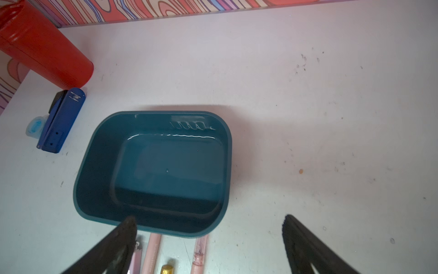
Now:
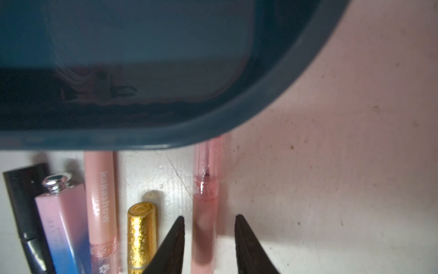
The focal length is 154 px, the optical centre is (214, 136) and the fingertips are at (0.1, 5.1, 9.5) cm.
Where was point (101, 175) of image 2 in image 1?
[154, 245]
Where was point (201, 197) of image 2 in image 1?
[196, 263]
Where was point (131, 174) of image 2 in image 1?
[165, 247]
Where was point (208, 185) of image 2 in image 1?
[199, 258]
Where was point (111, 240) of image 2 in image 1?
out of view
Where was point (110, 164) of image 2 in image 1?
[158, 240]
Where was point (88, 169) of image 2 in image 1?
[150, 241]
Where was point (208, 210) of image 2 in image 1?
[198, 271]
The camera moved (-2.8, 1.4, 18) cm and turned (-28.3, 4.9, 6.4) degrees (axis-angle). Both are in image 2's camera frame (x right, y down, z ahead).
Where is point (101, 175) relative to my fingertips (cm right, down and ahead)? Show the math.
Match in image 1: (154, 245)
Lens distortion: small
Without the rotation = (154, 245) rotated by (28.3, -4.9, -6.4) degrees = (158, 162)
Disparity in x = 158 - 101 = 57 px
Pixels from centre = 158 - 214 = -56 px
Depth = (focal length · move right - pixels from centre · move ahead) / disparity = (154 · (-2.8) - (-56) · 18) / 57 = (-431.2 - (-1008)) / 57 = 576.8 / 57 = 10.1 cm
Right of the camera ≈ -7.4 cm
Down from the camera ≈ 2.4 cm
From the fingertips = (right, down, depth) - fingertips = (-7.4, 2.4, 10.1) - (0.1, 5.1, 9.5) = (-7.5, -2.7, 0.6) cm
Between the fingers? no
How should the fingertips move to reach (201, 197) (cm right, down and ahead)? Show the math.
Match in image 1: (196, 263)
Lens distortion: small, but non-square pixels can throw off triangulation
Depth by eye ≈ 10.3 cm
Right of the camera ≈ -0.9 cm
Down from the camera ≈ 3.8 cm
From the fingertips = (right, down, depth) - fingertips = (-0.9, 3.8, 10.3) - (0.1, 5.1, 9.5) = (-1.0, -1.3, 0.8) cm
Between the fingers? maybe
